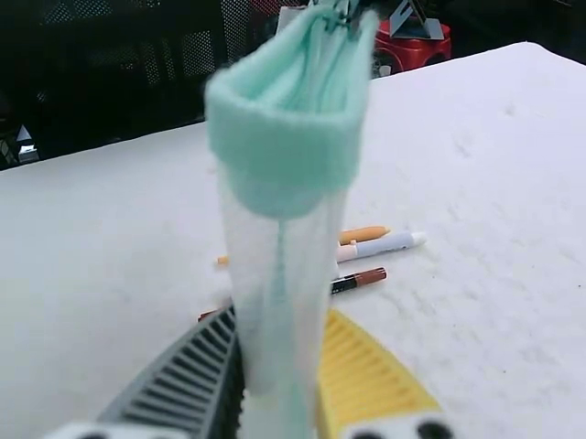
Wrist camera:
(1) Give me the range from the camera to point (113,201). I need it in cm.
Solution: 39.8 cm
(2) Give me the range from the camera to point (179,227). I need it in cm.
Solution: 37.0 cm
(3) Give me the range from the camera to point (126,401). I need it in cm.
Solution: 10.4 cm
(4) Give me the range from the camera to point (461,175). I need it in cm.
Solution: 41.6 cm
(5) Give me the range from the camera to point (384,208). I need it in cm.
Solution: 38.2 cm
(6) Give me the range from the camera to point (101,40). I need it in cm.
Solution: 52.0 cm
